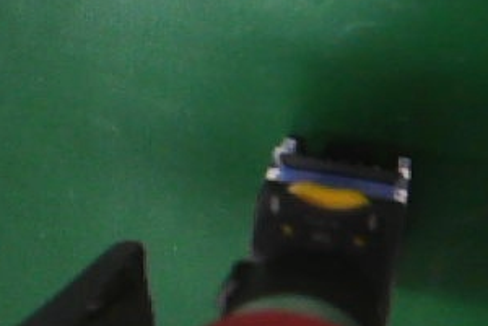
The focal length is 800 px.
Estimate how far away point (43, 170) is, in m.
0.192
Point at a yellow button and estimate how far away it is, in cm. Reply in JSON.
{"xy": [332, 198], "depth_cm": 14.7}
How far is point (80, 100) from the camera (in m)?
0.186
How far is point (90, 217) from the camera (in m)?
0.195
